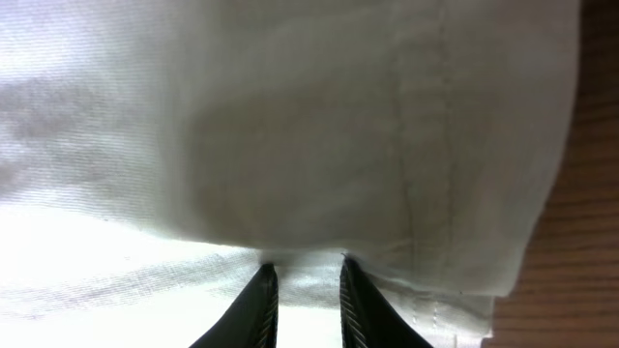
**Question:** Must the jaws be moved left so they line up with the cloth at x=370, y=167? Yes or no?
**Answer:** No.

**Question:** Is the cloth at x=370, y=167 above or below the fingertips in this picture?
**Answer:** Above.

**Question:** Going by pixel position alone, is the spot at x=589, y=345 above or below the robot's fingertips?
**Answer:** Below.

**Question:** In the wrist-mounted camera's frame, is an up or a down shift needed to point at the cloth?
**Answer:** up

